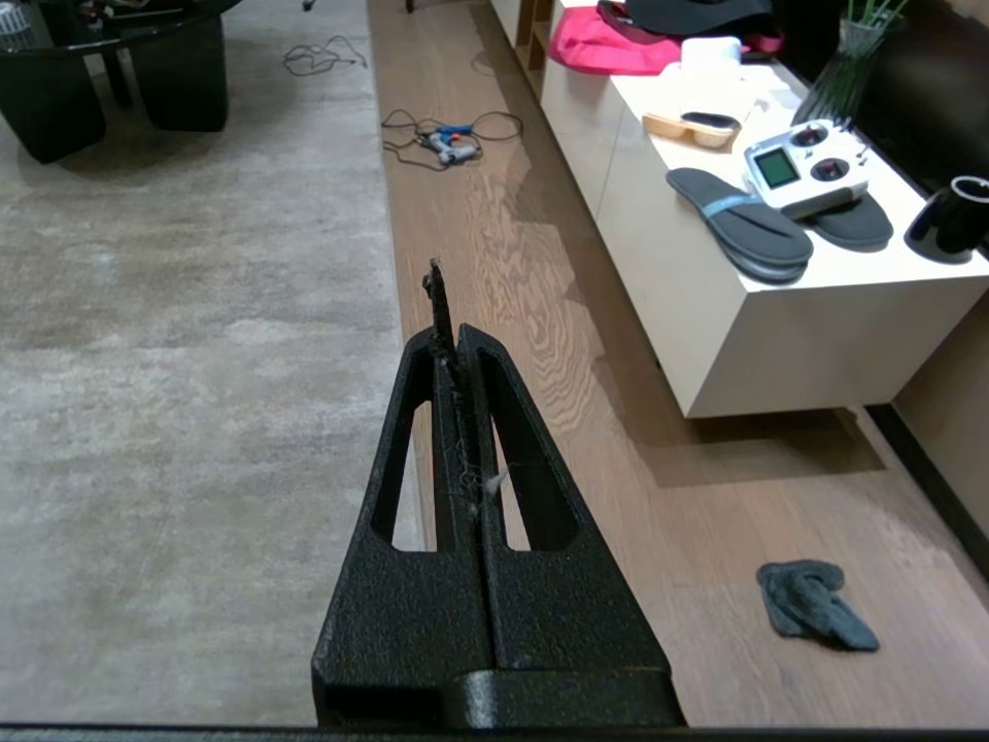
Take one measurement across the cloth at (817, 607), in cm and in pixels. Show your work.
Physical size ~ 12.1 cm
Opposite edges: (811, 639), (828, 562)
Apparent size = sqrt((828 - 811)**2 + (639 - 562)**2) = 79 px
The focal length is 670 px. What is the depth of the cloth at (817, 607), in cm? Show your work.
Depth = focal length * physical size / apparent size = 670 * 12.1 / 79 = 102.6 cm
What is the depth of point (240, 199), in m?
1.780
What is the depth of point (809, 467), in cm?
121.4
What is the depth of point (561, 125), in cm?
173.0
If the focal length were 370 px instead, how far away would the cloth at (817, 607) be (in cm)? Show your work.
Depth = focal length * physical size / apparent size = 370 * 12.1 / 79 = 56.7 cm
